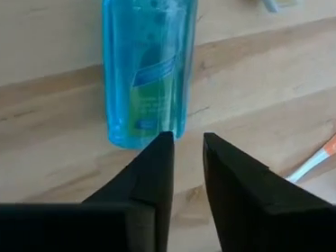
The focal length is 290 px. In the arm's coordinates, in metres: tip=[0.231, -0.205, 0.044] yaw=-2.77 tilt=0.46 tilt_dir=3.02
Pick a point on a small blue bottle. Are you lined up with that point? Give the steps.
Small blue bottle: pixel (145, 47)
Where the gripper would land: (172, 121)
Offset right in the picture ≈ -0.008 m
Offset up in the picture ≈ 0.033 m
Picture right, in the arm's axes = (cos(yaw), sin(yaw)) = (cos(-2.77), sin(-2.77)) = (-0.932, -0.363)
Picture up, in the arm's axes = (-sin(yaw), cos(yaw)) = (0.363, -0.932)
Move = offset right × picture right + offset up × picture up = -0.008 × (-0.932, -0.363) + 0.033 × (0.363, -0.932) = (0.019, -0.028) m
New position = tip + move = (0.231, -0.205) + (0.019, -0.028) = (0.250, -0.233) m
Length of the move = √(0.019² + (-0.028)²) = 0.034 m
Lined up (within 0.02 m)? 0.034 ≥ 0.02, so no
